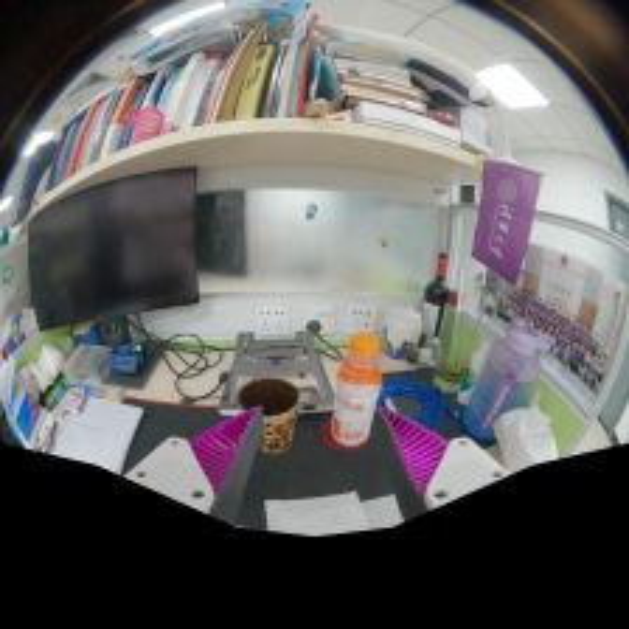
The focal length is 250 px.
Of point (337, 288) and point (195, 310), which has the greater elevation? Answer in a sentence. Of point (337, 288) and point (195, 310), point (337, 288) is higher.
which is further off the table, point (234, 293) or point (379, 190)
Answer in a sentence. Of point (234, 293) and point (379, 190), point (379, 190) is higher.
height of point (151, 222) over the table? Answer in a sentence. Relative to the table, the height of point (151, 222) is 0.352 meters.
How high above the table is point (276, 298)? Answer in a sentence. Point (276, 298) is 0.138 meters above the table.
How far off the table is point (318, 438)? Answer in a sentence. Relative to the table, the height of point (318, 438) is 0.000 meters.
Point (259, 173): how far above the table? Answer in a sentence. Relative to the table, the height of point (259, 173) is 0.446 meters.
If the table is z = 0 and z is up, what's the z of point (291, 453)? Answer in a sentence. Relative to the table, the height of point (291, 453) is 0.000 meters.
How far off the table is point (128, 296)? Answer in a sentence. Point (128, 296) is 0.193 meters above the table.
